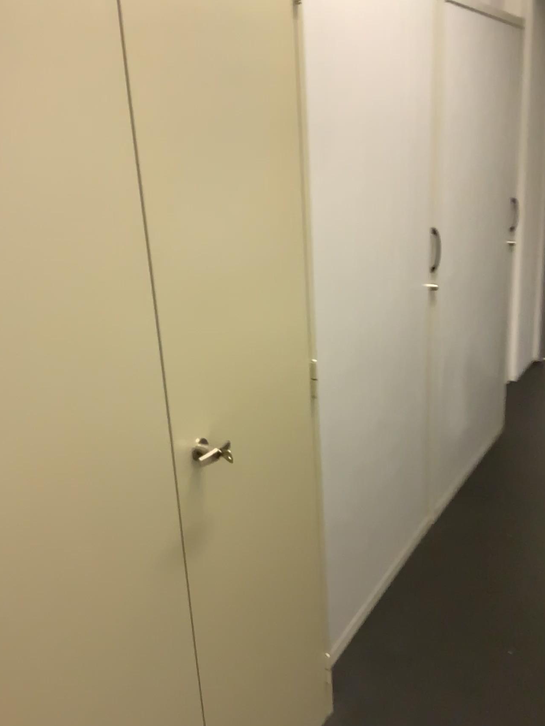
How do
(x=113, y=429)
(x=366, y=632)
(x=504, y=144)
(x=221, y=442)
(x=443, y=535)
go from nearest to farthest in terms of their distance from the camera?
(x=113, y=429) < (x=221, y=442) < (x=366, y=632) < (x=443, y=535) < (x=504, y=144)

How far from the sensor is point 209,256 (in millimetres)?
1178

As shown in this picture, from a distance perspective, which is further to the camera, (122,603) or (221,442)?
(221,442)

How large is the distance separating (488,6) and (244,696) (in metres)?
2.53

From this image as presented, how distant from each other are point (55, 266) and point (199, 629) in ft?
2.46

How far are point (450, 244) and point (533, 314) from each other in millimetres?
2124

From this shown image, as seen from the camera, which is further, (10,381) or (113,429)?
(113,429)

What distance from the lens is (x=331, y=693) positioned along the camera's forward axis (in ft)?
6.18

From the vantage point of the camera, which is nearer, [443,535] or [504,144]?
[443,535]

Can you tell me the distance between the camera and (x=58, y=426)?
943 mm

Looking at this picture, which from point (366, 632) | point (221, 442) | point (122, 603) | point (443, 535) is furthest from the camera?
point (443, 535)

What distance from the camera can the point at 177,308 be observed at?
113 centimetres

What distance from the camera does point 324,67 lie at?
155 cm

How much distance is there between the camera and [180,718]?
4.16 ft

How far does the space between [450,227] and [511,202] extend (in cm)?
141

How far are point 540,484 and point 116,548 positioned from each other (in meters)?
2.35

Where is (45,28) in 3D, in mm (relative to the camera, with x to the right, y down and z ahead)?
(-281, -414, 847)

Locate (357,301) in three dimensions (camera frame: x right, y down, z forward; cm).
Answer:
(23, -17, 186)

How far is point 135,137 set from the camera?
100 cm

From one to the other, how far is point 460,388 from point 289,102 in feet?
5.81

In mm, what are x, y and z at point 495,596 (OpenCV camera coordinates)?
(729, 766, 2244)

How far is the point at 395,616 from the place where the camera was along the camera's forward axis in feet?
7.15

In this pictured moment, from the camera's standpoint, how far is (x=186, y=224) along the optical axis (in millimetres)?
1118
